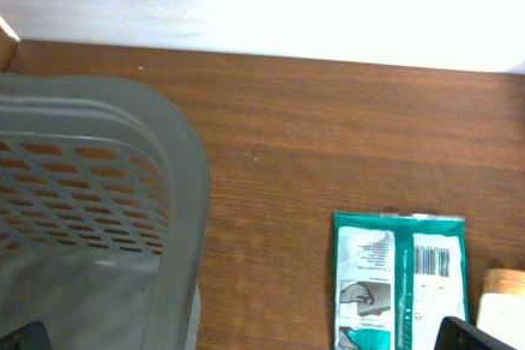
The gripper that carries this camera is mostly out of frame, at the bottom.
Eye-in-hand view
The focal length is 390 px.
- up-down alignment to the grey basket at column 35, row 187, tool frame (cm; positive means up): -4.6
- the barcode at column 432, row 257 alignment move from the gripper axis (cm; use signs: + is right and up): [20.1, -16.3]
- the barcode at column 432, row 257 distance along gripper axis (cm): 28.0
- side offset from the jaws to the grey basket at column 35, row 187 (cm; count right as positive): -16.0
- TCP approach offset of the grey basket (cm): 20.0
